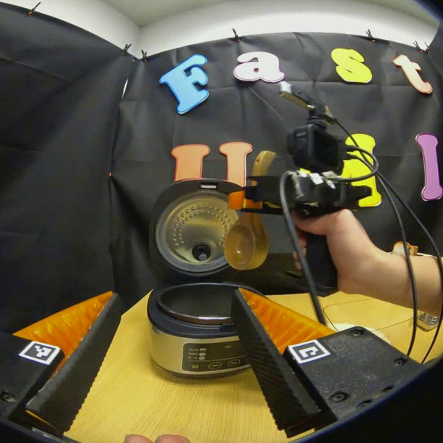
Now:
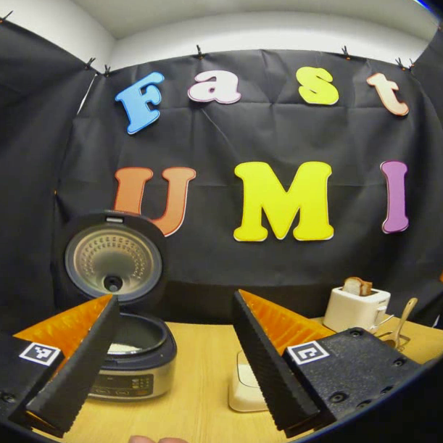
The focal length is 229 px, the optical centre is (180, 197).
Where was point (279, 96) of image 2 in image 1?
[319, 74]
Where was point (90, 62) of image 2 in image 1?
[127, 48]
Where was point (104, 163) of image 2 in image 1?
[158, 142]
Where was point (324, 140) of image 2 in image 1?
[365, 114]
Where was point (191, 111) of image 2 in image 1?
[239, 90]
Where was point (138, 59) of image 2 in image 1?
[172, 44]
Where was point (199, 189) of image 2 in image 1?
[257, 162]
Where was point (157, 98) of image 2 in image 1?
[204, 79]
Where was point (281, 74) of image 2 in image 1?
[318, 54]
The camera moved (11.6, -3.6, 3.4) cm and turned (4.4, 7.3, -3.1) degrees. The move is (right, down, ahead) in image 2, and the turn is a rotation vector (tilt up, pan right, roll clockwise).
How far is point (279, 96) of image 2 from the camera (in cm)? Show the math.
Same point in image 1: (319, 74)
Lens distortion: too large to triangulate
Depth ≈ 75.9 cm
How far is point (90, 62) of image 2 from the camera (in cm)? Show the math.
Same point in image 1: (127, 48)
Lens distortion: too large to triangulate
Depth ≈ 99.5 cm
